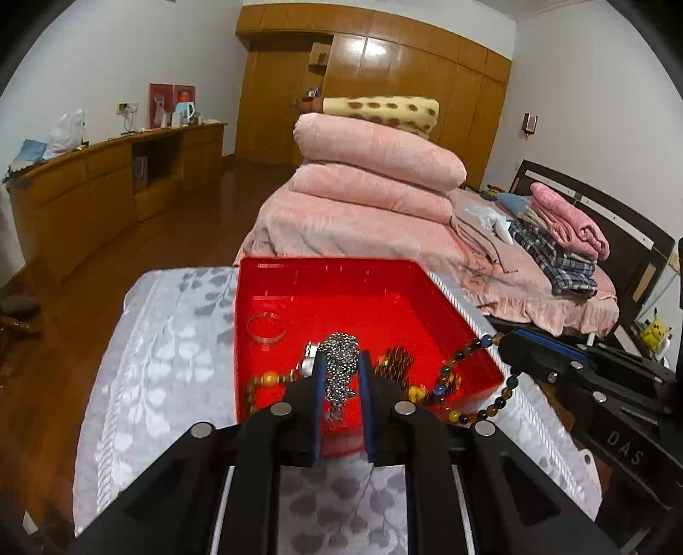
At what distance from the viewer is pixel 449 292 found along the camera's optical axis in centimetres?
45.6

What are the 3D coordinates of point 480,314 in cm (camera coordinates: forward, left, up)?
(41.6, -24.5, -4.1)

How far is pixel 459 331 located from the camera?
11.35 inches

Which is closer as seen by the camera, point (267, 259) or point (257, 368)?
point (257, 368)

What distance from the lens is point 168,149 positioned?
5.037ft

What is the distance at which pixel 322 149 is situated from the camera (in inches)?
31.95

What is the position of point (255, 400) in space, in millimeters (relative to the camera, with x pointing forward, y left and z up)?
(224, 82, -104)

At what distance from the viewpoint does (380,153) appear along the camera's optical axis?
0.794 metres

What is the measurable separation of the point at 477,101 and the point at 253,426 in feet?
12.304

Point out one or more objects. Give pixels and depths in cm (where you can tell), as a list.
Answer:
- white leaf-patterned cloth [171,342]: 25.3 cm
- long wooden sideboard [111,188]
- bed [384,222]: 84.6 cm
- bunched silver bead chain [340,372]
- clear bangle [266,328]
- red plastic tray [333,273]: 35.4 cm

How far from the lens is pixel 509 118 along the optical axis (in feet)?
7.234

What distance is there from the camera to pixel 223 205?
185.2 centimetres

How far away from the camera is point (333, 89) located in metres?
2.434

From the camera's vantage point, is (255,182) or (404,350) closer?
(404,350)

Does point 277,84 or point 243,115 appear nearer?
point 277,84

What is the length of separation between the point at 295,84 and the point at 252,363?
3806 mm

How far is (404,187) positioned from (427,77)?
2698 mm

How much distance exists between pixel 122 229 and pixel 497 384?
187.8 centimetres
